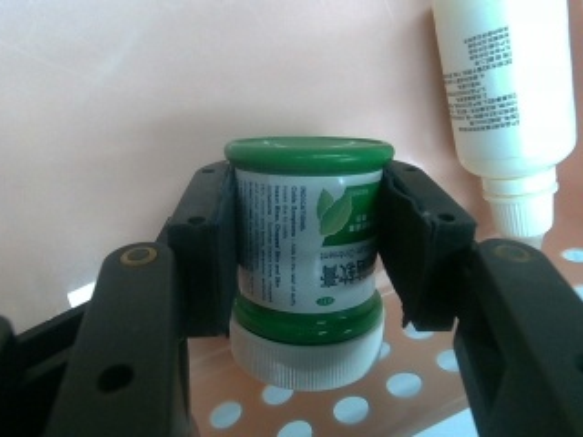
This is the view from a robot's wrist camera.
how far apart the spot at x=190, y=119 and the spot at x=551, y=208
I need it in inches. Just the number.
4.3

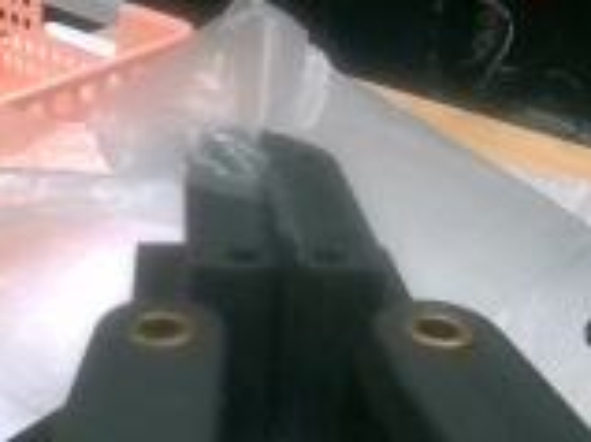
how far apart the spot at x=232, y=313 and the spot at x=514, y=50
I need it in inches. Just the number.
79.7

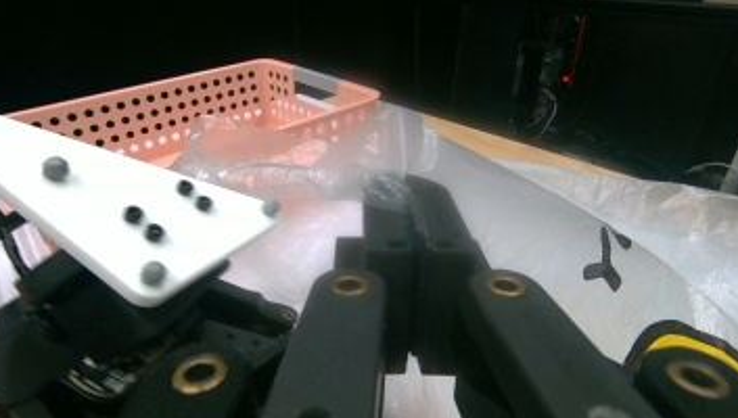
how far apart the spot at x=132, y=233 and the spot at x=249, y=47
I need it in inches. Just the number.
50.7

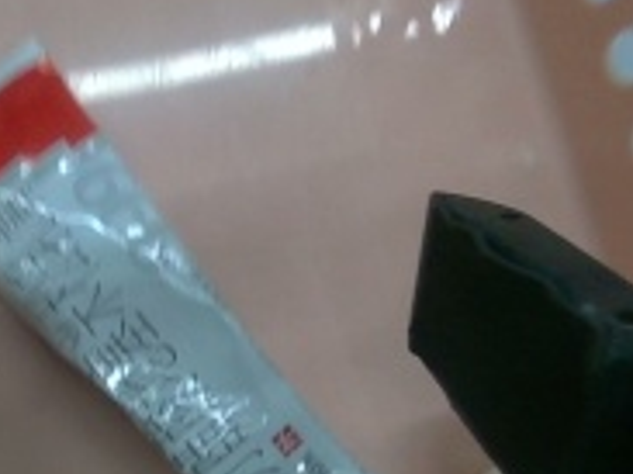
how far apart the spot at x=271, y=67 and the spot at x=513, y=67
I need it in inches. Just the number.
1.8

